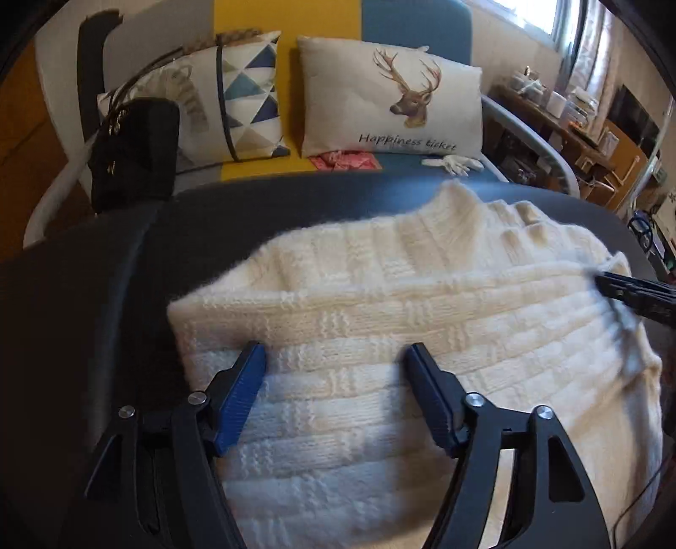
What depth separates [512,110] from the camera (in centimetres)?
75.5

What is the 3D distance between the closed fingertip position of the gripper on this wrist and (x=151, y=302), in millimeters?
155

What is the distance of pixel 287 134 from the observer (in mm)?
571

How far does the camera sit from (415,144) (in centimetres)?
54.5

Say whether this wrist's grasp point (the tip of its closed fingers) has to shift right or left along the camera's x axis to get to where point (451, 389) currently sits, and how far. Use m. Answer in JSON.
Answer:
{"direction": "right", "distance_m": 0.041}

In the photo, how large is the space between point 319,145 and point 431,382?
1.901ft

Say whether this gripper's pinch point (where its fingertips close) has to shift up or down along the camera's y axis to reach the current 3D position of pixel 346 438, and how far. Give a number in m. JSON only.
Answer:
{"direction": "down", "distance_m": 0.029}

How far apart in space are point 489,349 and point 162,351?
206mm

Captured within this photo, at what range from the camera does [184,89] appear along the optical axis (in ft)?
1.239

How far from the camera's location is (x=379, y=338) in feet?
0.373

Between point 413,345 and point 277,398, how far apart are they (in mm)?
63

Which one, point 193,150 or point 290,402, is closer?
point 290,402

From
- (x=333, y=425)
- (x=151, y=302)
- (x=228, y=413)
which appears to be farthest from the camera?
(x=151, y=302)

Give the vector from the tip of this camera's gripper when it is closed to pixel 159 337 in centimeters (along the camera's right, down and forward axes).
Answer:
(-12.7, 0.6, 2.6)

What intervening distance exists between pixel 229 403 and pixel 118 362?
0.148 m

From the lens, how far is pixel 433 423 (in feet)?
0.250

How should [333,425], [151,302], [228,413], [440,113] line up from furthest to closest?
[440,113]
[151,302]
[333,425]
[228,413]

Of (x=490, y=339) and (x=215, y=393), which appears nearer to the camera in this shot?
(x=215, y=393)

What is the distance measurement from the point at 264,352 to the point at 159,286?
0.138m

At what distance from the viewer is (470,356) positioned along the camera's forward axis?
11.4 cm

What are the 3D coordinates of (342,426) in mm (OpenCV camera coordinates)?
(4, 60, 95)

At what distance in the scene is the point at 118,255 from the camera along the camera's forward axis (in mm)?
201

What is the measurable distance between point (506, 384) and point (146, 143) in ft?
1.979

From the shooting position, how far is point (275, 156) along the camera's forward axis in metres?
0.547

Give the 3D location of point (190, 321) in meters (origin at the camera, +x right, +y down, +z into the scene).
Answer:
(-0.069, 0.019, 0.112)

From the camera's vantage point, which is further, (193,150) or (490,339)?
(193,150)

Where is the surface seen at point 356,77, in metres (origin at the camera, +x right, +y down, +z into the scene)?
(0.051, -0.456, 0.448)
